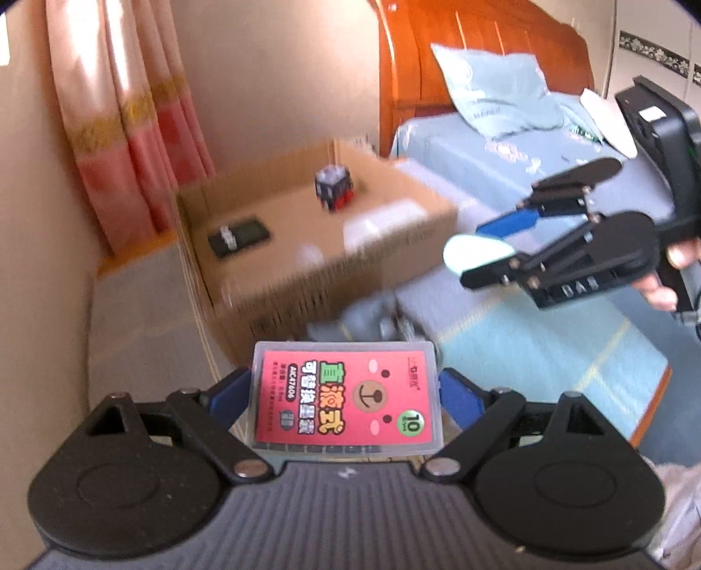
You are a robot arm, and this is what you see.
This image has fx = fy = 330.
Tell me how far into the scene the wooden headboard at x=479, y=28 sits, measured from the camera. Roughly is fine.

Maybe 0.94 m.

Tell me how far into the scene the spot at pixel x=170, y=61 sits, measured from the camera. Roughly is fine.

Maybe 0.50 m.

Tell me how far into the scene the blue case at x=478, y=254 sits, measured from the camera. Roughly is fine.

Maybe 0.22 m.

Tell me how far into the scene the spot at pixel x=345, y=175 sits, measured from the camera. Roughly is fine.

Maybe 0.39 m.

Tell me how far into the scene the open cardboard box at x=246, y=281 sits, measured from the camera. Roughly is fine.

Maybe 0.32 m.

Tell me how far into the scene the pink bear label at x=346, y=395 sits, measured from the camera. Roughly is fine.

Maybe 0.14 m.

